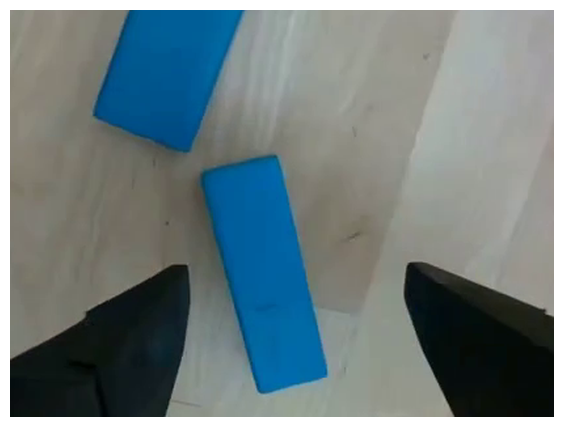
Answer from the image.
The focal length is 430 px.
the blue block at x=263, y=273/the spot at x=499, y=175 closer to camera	The blue block at x=263, y=273
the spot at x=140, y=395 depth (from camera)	7.0 cm
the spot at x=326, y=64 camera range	13.6 cm
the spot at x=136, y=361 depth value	6.7 cm
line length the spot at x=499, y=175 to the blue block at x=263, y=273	9.0 cm
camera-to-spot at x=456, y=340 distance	8.3 cm
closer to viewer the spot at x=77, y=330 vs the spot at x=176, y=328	The spot at x=77, y=330
